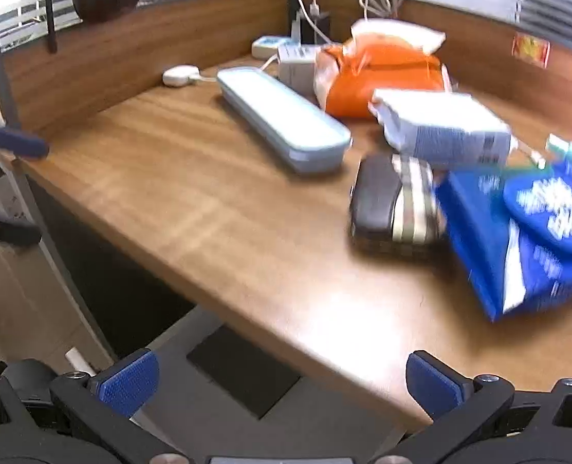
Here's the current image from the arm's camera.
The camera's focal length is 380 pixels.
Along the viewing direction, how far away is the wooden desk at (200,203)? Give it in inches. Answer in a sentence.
The wooden desk at (200,203) is at a depth of 12.0 inches.

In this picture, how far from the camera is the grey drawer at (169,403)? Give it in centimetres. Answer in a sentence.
Looking through the camera, the grey drawer at (169,403) is about 48.4 centimetres away.

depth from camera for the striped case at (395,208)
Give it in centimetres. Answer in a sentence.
The depth of the striped case at (395,208) is 26.0 centimetres.

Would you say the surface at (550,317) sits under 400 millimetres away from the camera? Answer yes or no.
Yes.

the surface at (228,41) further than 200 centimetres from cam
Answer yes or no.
No.

